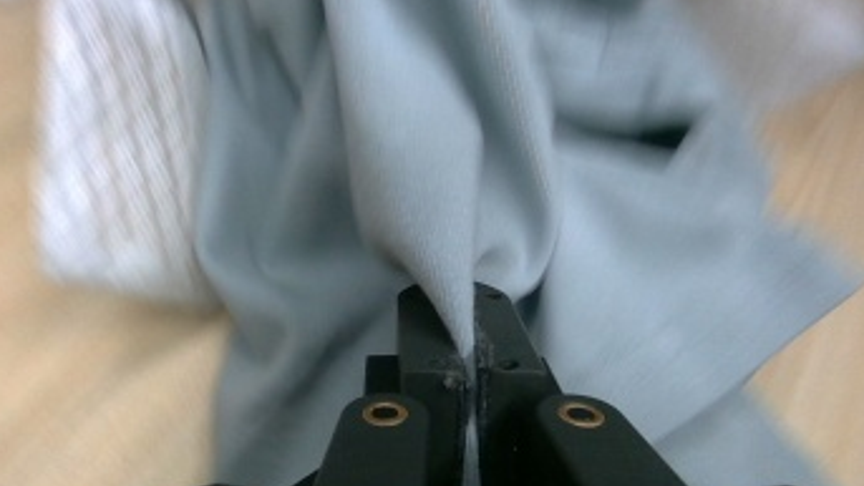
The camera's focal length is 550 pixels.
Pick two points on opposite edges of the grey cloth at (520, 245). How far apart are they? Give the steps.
Actual size: about 14.2 cm
Edges: (197, 238), (819, 252)
Apparent size = sqrt((819 - 197)^2 + (252 - 238)^2) = 622 px
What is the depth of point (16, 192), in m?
0.156
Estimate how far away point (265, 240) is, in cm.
11.5
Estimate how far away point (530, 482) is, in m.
0.072
